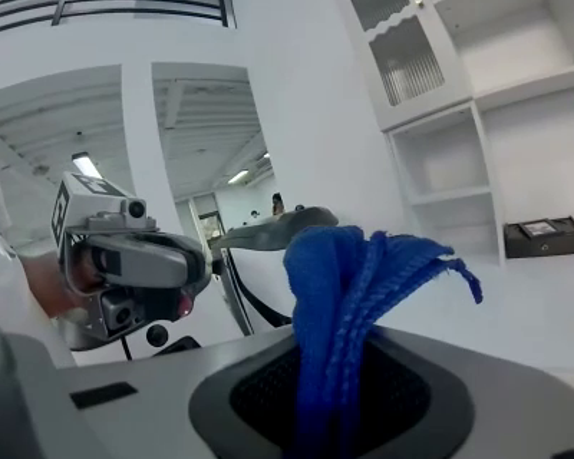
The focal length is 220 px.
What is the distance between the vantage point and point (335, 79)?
0.927 meters

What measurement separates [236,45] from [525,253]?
225.7 centimetres

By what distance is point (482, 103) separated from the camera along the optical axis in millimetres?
381

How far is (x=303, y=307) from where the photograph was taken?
95 mm

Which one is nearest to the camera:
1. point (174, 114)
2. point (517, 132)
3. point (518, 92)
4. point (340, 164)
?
point (518, 92)

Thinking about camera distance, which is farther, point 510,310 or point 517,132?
point 517,132

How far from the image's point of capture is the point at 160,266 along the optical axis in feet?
0.504

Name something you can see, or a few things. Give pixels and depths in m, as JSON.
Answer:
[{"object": "cloth", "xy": [346, 290], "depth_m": 0.095}]

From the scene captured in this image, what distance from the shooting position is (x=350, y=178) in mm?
1040

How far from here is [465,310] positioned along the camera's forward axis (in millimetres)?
414

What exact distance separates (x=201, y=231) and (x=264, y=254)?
5352mm

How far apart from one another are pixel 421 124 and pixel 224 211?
5.495 metres

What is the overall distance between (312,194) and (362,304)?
125.9cm

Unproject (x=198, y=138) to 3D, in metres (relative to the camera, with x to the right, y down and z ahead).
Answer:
(-1.299, -1.276, 2.972)

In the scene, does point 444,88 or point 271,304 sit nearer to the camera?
point 444,88

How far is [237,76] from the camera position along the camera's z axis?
1.638 meters

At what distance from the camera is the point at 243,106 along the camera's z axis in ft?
8.111

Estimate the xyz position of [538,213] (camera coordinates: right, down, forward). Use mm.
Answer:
(853, -50, 435)
